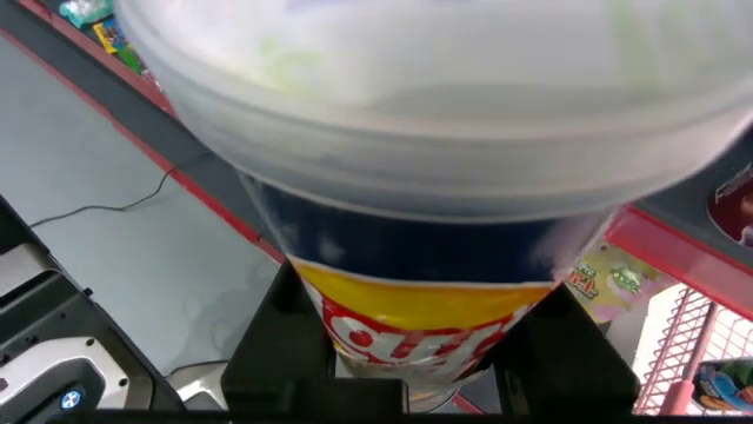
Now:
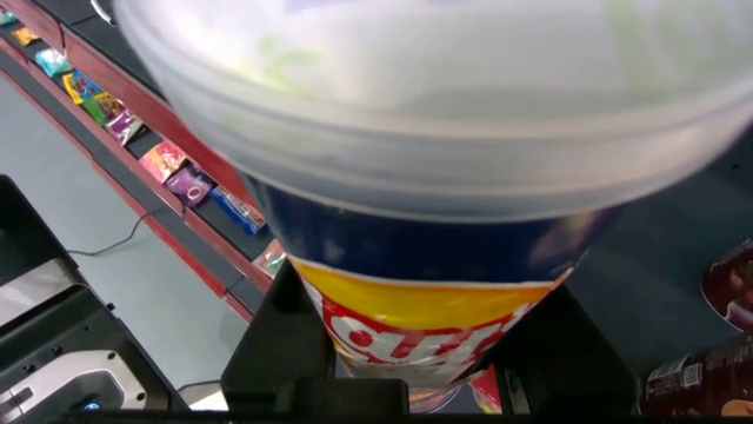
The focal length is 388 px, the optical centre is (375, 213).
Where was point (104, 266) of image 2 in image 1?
[134, 219]
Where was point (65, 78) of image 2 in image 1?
[95, 27]
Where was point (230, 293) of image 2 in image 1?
[262, 239]
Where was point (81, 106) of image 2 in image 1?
[115, 55]
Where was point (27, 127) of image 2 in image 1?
[40, 88]
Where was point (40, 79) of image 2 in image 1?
[66, 31]
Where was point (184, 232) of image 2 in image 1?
[212, 184]
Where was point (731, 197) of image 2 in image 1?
out of view
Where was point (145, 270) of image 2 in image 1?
[175, 222]
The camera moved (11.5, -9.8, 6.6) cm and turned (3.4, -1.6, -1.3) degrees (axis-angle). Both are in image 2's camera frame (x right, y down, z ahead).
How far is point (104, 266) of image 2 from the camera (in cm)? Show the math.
In image 1: (134, 219)
Lens distortion: small
Without the rotation = (134, 219) rotated by (-3.4, 1.6, 1.3) degrees = (148, 237)
Disparity in x = 148 - 104 = 44 px
Pixels from centre = 148 - 375 = -227 px
Depth = (focal length * move right - pixels from centre * move ahead) / disparity = (388 * 11.5 - (-227) * 6.6) / 44 = (4462 - (-1498.2)) / 44 = 5960.2 / 44 = 135.5 cm
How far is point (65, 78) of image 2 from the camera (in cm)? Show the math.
In image 1: (95, 27)
Lens distortion: small
Without the rotation = (95, 27) rotated by (-3.4, 1.6, 1.3) degrees = (122, 52)
Disparity in x = 122 - 65 = 57 px
Pixels from centre = 122 - 375 = -253 px
Depth = (focal length * move right - pixels from centre * move ahead) / disparity = (388 * 11.5 - (-253) * 6.6) / 57 = (4462 - (-1669.8)) / 57 = 6131.8 / 57 = 107.6 cm
